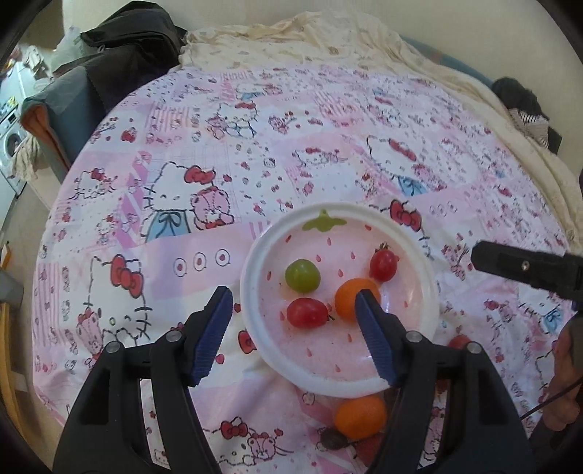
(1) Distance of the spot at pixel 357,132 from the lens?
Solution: ~35.4 cm
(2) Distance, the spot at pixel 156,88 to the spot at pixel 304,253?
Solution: ~45.8 cm
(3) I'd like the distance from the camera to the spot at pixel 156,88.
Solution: ~33.4 cm
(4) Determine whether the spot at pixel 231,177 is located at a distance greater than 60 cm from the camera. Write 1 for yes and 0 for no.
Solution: 0
